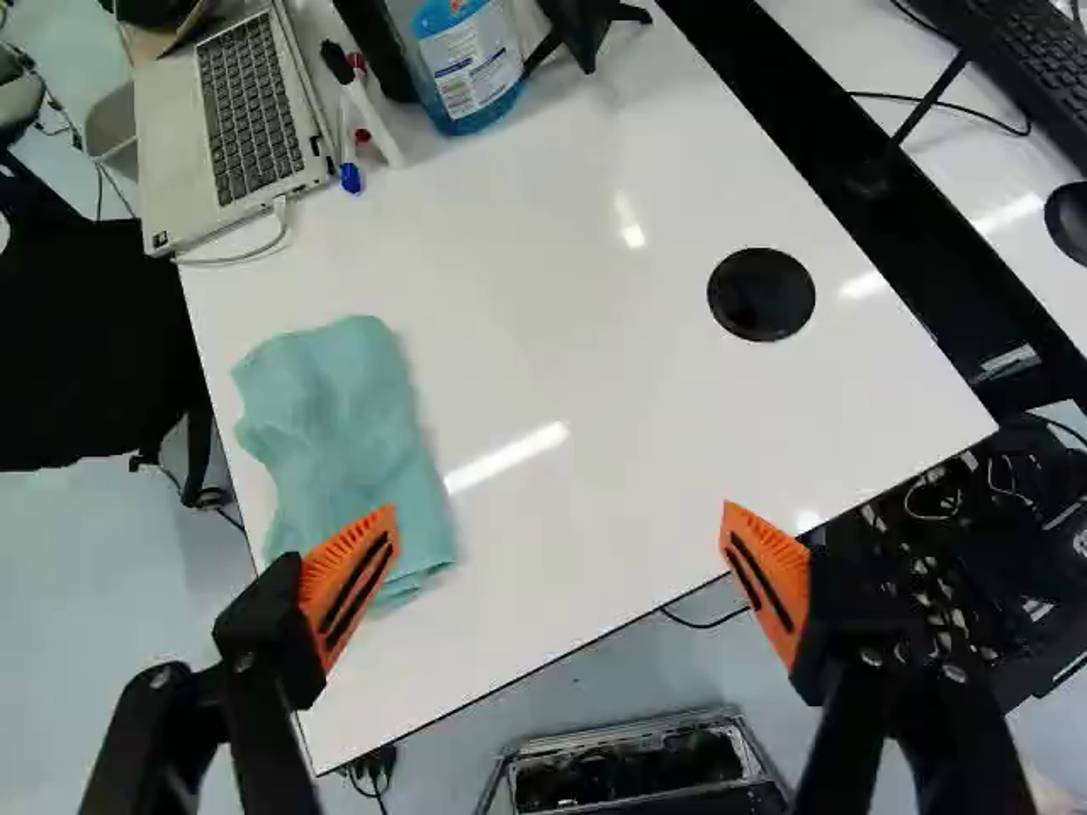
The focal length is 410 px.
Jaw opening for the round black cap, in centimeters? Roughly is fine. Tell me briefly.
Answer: The round black cap: about 9 cm.
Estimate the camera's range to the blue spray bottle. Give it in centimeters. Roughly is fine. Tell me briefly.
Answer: About 35 cm from the camera.
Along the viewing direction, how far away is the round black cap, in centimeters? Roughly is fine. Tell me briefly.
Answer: 34 cm, roughly.
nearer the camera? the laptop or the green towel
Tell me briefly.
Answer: The green towel is nearer the lens.
